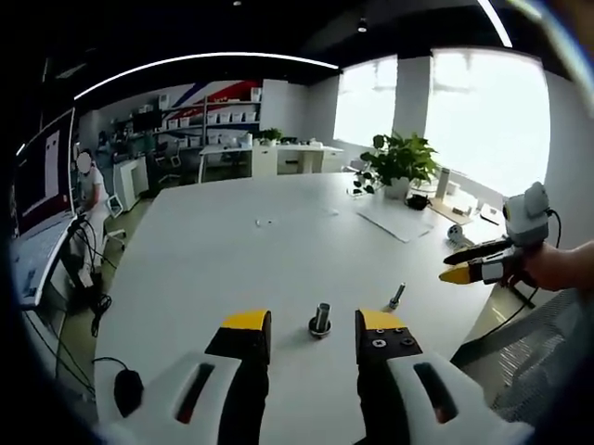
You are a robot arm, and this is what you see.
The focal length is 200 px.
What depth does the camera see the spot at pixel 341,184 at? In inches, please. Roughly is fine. Close to 44 inches.
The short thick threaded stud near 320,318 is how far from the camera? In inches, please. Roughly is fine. Close to 10 inches.
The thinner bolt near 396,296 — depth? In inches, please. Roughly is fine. Looks like 13 inches.
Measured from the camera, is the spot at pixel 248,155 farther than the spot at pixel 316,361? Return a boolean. True
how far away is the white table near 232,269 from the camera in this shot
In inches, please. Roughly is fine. Depth: 16 inches.
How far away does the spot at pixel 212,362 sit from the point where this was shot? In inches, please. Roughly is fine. Its depth is about 2 inches.
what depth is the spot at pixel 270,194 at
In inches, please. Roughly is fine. I'd estimate 34 inches.
